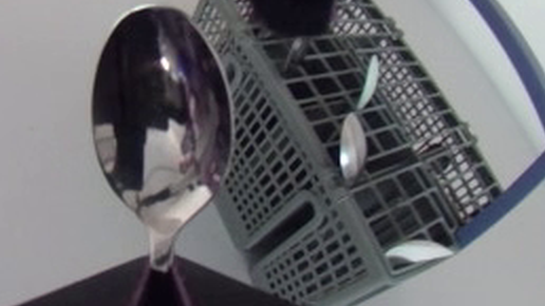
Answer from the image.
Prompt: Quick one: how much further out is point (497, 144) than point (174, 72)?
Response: 0.507 meters

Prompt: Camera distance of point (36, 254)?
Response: 0.263 meters

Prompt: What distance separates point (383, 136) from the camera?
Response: 0.283 meters

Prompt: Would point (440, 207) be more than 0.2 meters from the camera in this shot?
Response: yes

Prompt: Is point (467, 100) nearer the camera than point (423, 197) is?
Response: no

